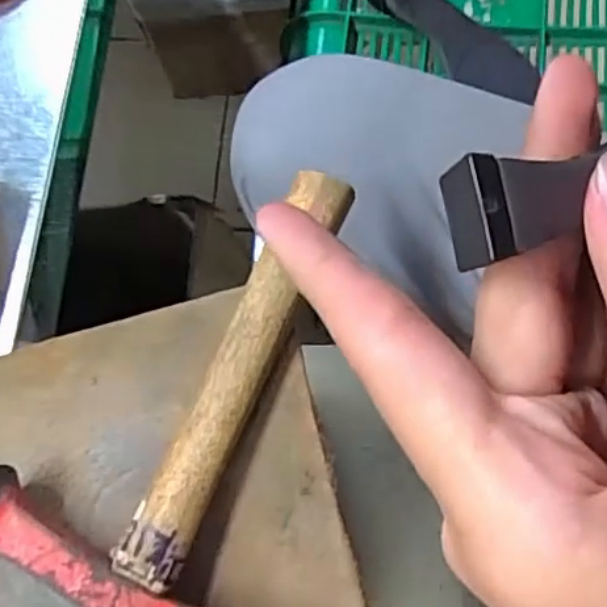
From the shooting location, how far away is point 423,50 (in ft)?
2.224

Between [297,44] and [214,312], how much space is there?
0.472 metres

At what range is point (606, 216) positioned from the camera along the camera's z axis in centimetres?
12.6

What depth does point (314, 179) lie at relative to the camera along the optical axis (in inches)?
13.41

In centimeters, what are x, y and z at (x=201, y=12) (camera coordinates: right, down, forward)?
(-15.6, -46.0, 118.1)

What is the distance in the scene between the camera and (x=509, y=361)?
13.8cm

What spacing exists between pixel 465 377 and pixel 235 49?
4.030 feet

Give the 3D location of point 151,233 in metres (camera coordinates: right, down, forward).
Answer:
(-0.194, -0.091, 0.976)

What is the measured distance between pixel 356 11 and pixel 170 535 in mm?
567

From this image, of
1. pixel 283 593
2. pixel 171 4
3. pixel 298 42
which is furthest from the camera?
pixel 171 4

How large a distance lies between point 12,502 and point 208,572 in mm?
81

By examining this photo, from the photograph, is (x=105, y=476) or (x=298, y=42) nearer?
(x=105, y=476)

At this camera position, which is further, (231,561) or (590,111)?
(231,561)

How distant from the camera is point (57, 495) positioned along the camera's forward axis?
1.049 ft

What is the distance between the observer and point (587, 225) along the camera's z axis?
127 mm

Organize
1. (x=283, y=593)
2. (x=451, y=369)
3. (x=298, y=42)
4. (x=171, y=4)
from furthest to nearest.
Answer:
(x=171, y=4) > (x=298, y=42) > (x=283, y=593) > (x=451, y=369)

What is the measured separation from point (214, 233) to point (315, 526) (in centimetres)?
73.6

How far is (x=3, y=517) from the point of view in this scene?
29.1 centimetres

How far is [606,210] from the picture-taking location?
4.96 inches

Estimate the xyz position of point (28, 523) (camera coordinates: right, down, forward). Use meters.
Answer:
(-0.105, 0.085, 0.291)

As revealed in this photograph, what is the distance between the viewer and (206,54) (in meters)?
1.279

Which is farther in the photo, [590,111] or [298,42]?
[298,42]

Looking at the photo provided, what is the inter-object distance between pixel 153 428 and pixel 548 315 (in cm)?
22.5
